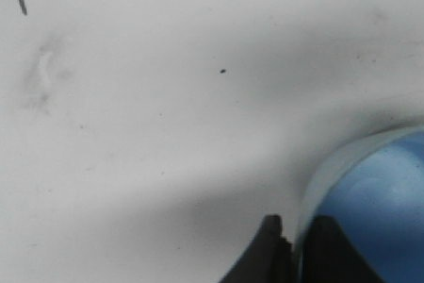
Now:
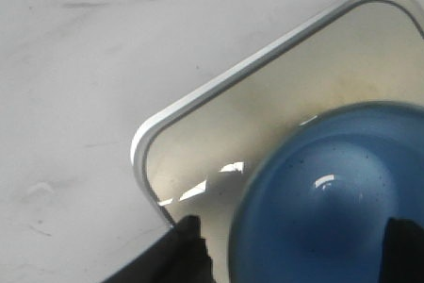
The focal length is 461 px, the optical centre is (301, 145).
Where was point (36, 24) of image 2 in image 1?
out of view
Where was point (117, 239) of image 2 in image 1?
out of view
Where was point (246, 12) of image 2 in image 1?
out of view
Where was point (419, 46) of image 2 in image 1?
out of view
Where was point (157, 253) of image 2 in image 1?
on the gripper
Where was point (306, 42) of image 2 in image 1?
out of view
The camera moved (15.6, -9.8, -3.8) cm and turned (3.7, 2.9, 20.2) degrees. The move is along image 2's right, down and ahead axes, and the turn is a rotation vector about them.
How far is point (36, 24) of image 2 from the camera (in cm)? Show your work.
In image 1: out of view, so can't triangulate
Depth ≈ 22.3 cm
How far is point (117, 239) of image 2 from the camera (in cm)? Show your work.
In image 1: out of view, so can't triangulate
Depth ≈ 22.6 cm
